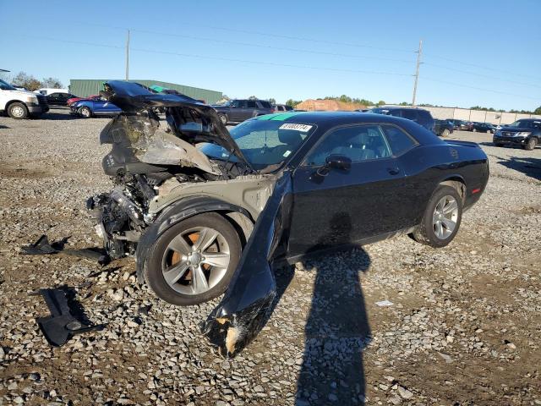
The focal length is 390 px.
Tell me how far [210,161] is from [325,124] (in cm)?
120

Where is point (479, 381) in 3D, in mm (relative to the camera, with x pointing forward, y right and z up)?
(2553, 1361, -1163)

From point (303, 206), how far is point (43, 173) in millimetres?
6297

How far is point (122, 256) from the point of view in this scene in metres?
3.64

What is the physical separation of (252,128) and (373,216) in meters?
1.65

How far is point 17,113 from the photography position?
17625 mm

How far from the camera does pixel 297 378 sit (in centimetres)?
250

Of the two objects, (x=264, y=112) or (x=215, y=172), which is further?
(x=264, y=112)

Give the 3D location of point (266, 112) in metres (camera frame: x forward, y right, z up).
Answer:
(24.19, -0.23, 5.60)

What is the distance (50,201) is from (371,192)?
462 cm

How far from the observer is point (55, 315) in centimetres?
290

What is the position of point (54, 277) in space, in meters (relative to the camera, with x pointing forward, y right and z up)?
(3.53, -1.94, -0.67)

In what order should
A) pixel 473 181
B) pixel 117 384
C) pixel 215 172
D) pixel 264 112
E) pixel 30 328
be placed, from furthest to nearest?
pixel 264 112
pixel 473 181
pixel 215 172
pixel 30 328
pixel 117 384

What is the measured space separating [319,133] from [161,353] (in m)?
2.36

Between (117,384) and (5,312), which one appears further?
(5,312)

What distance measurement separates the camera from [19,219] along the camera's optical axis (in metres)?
4.96

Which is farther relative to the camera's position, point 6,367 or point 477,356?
point 477,356

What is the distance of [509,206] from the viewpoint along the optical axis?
7.28 metres

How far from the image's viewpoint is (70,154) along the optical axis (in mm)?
9969

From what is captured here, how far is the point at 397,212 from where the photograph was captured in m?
4.31

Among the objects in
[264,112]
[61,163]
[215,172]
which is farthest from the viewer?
[264,112]

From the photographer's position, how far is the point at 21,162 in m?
8.52

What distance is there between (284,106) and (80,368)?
86.8 ft
